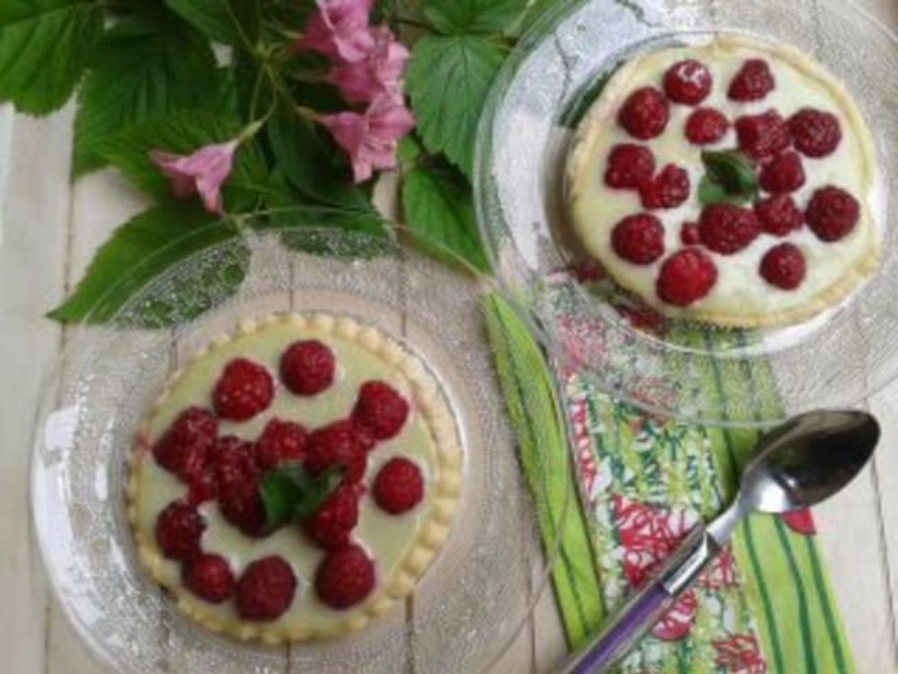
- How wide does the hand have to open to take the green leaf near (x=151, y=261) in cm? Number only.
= 3.8
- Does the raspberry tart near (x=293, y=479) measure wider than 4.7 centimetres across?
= yes
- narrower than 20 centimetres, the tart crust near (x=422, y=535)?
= yes
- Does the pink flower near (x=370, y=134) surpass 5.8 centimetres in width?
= no
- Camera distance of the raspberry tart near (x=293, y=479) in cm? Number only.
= 64.0
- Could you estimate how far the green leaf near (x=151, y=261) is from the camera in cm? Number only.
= 67.2
